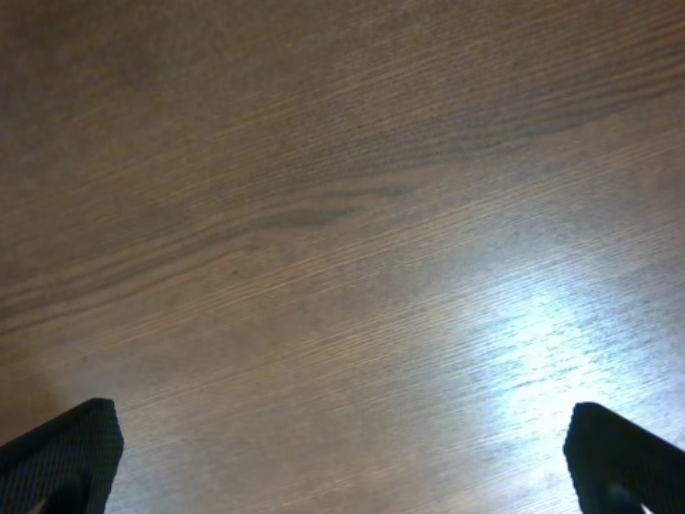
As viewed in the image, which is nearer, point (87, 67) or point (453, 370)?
point (87, 67)

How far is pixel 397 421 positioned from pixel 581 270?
15.7 cm

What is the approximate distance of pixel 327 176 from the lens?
273 mm

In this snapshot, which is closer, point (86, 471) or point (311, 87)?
point (86, 471)

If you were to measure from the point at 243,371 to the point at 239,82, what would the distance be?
0.178 m

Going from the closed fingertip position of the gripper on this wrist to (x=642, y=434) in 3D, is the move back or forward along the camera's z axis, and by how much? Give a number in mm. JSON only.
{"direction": "back", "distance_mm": 19}

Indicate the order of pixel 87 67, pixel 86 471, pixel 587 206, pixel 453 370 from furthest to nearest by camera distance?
pixel 453 370, pixel 587 206, pixel 87 67, pixel 86 471

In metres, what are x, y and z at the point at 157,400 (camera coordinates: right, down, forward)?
(-0.121, 0.094, 0.303)

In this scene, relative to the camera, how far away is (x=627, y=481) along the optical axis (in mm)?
76

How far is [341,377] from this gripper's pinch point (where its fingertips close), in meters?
0.216

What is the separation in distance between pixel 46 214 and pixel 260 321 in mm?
141

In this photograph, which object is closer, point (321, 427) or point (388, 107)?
point (388, 107)

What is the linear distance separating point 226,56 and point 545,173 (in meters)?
0.199

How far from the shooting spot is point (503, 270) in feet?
0.963

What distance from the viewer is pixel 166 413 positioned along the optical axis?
305mm

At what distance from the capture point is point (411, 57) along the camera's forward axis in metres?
0.260

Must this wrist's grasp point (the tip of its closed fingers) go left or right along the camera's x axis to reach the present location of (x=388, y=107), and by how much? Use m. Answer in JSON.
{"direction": "right", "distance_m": 0.027}

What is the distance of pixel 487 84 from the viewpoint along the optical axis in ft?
0.870

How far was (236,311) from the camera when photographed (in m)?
0.291

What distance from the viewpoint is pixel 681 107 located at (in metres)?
0.274

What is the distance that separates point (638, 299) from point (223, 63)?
0.979ft

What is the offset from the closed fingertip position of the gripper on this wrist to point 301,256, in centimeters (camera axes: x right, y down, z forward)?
(-2.5, -3.5, 18.9)

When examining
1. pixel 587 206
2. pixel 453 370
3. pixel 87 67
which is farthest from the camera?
pixel 453 370

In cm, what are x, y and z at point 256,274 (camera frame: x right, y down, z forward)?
(-5.3, 1.1, 28.5)

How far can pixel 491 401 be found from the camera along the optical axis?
1.038ft

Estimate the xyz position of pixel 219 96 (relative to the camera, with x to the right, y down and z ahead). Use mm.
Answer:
(-69, -90, 259)

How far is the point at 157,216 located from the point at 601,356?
302mm
